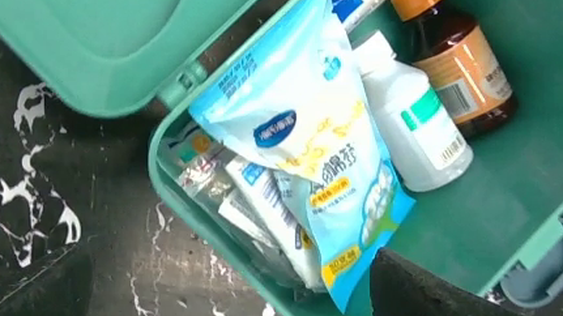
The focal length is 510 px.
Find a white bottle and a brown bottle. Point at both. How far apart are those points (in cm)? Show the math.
White bottle: pixel (431, 153), depth ~ 30.2 cm
Brown bottle: pixel (451, 50), depth ~ 29.9 cm
Gap across the image ~ 6.1 cm
Depth gap = 30.2 - 29.9 = 0.3 cm
Straight-line distance = sqrt(gap across the image**2 + depth gap**2) = sqrt(6.1**2 + 0.3**2) = 6.1 cm
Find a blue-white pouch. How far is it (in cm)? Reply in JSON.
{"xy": [289, 109], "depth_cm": 24.0}
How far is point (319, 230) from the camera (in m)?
0.271
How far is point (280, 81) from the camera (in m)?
0.235
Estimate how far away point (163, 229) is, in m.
0.322
